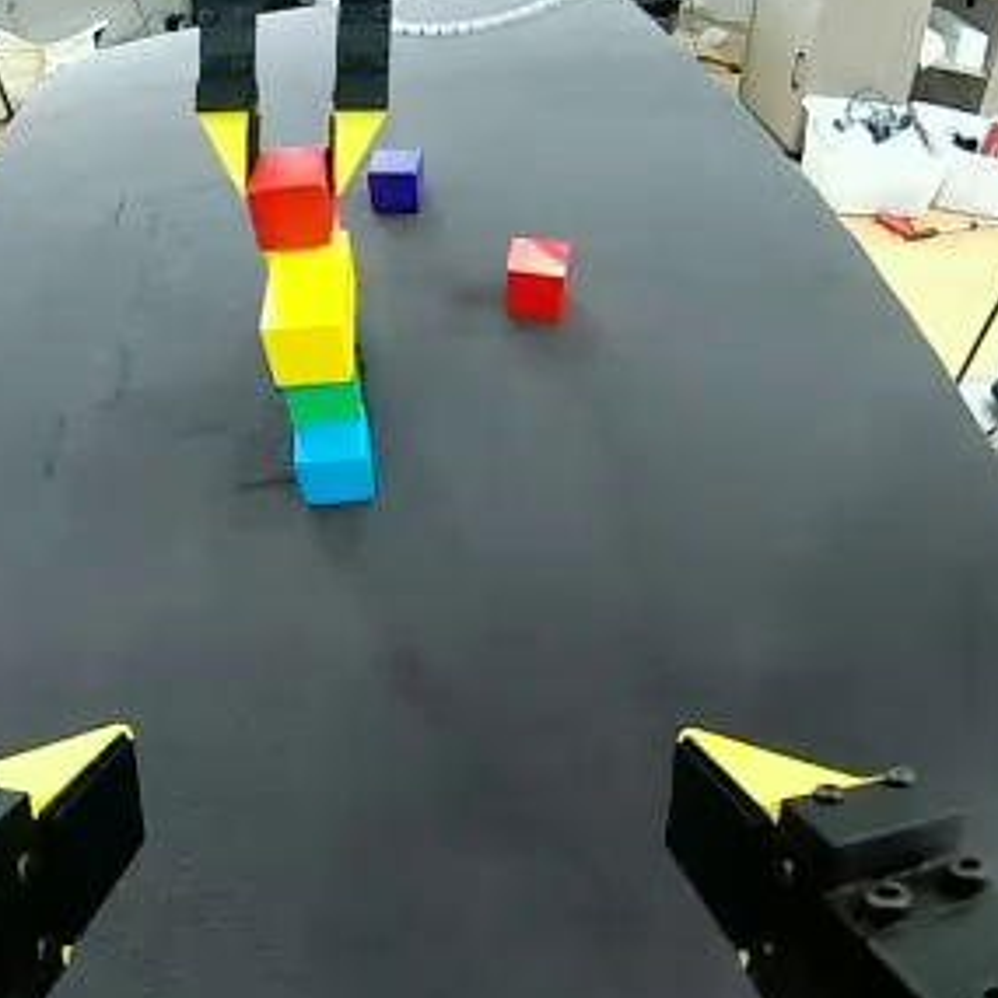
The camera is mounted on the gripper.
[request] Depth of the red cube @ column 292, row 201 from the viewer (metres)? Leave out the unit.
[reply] 0.268
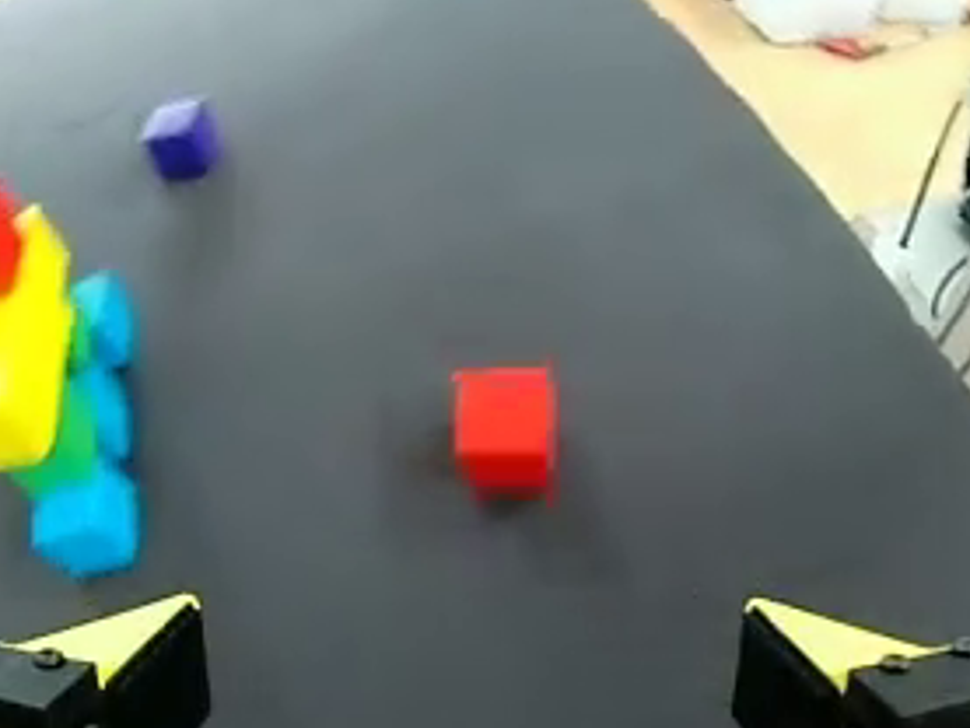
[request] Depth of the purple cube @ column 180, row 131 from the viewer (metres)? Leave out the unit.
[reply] 0.360
